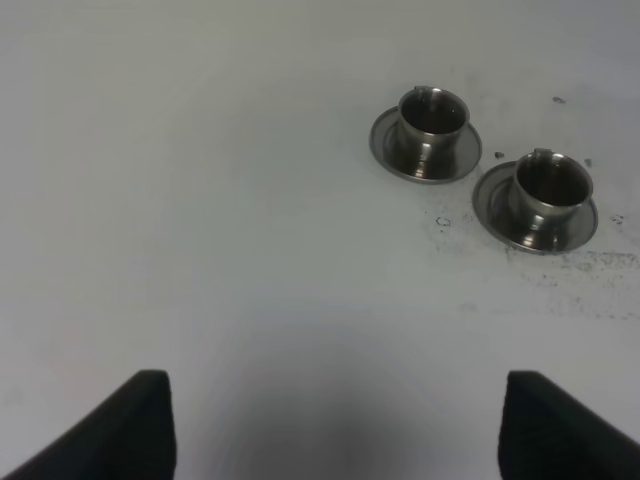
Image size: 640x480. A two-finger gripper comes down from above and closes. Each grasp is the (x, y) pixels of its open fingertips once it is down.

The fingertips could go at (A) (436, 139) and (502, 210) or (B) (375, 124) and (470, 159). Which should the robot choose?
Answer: B

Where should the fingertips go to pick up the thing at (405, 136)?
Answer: [[376, 132], [472, 154]]

